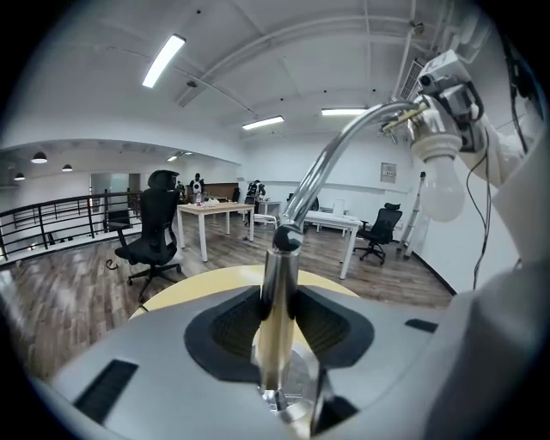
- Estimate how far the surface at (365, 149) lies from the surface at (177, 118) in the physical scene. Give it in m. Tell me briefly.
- ~5.37 m
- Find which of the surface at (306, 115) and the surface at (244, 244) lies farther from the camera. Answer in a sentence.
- The surface at (306, 115) sits farther back.
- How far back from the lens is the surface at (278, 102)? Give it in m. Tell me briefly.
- Maybe 2.66 m.
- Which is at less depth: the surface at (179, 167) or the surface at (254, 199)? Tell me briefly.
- The surface at (254, 199), by the look of it.
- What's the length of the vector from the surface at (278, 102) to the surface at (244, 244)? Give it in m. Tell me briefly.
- About 3.59 m apart.
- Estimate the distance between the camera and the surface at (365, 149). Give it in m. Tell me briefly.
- Looks like 3.06 m.
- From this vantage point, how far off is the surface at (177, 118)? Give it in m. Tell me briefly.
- 2.44 m from the camera.
